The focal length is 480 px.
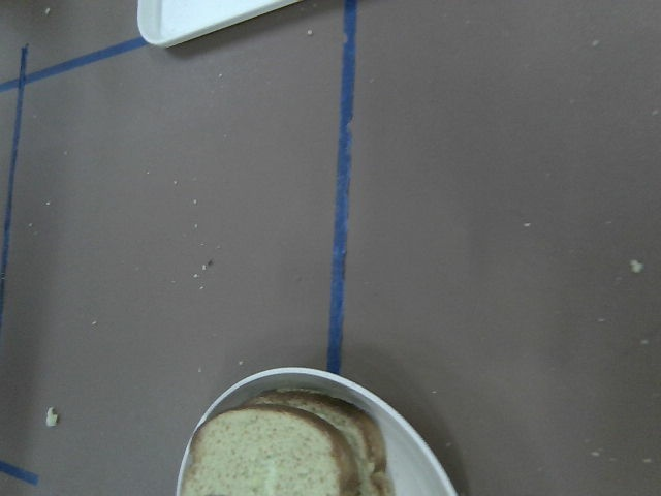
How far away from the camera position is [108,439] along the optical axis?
40.1 cm

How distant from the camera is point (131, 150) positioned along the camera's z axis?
16.50 inches

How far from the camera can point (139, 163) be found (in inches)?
16.23

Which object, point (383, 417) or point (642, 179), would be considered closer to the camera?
point (642, 179)

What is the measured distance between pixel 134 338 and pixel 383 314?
0.224 meters

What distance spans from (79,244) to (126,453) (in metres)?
0.192

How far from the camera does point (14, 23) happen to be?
0.543 meters

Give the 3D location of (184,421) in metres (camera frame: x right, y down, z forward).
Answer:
(-0.112, 0.132, 0.362)

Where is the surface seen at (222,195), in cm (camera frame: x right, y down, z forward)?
(-8.3, -3.9, 36.3)

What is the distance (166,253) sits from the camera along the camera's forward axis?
1.267ft

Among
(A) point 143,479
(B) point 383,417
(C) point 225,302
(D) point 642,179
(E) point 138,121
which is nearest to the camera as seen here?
(D) point 642,179

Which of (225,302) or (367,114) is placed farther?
(225,302)

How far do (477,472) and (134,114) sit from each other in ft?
1.263

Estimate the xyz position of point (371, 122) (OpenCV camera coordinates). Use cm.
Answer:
(2.5, -8.0, 30.7)

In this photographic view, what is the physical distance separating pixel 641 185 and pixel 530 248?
0.194 ft

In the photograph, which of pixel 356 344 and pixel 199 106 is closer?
pixel 356 344

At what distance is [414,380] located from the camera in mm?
278

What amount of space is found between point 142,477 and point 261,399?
0.164 metres

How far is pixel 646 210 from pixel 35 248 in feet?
1.680

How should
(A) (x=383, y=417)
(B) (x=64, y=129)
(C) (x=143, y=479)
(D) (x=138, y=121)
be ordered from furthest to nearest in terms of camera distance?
(B) (x=64, y=129) > (D) (x=138, y=121) > (C) (x=143, y=479) > (A) (x=383, y=417)

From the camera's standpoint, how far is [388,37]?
0.306 m

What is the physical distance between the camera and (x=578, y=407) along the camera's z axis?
23.6 centimetres

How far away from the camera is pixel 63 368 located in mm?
439
